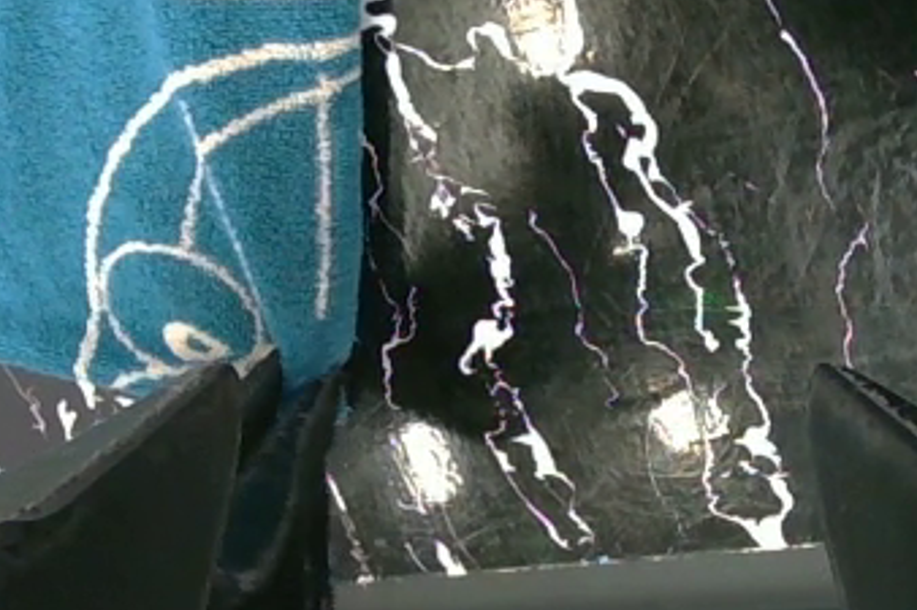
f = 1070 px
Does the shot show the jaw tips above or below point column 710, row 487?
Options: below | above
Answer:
above
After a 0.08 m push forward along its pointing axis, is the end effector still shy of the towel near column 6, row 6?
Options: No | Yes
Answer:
Yes
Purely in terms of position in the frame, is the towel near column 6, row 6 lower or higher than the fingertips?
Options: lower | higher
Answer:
higher
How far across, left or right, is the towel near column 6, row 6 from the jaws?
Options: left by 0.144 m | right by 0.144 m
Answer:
left by 0.144 m
